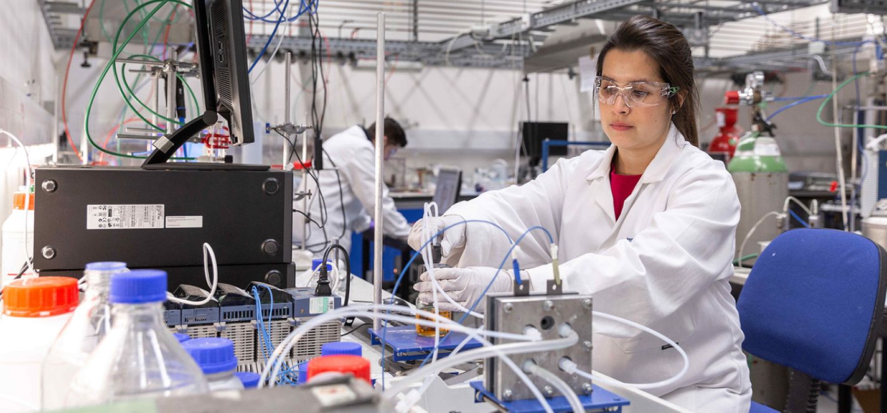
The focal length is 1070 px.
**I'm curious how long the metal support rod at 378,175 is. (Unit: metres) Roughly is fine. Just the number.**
0.5

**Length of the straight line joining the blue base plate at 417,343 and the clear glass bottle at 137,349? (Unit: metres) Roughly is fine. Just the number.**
0.6

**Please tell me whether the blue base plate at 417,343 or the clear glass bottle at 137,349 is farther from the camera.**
blue base plate

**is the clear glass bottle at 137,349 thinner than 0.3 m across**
Yes.

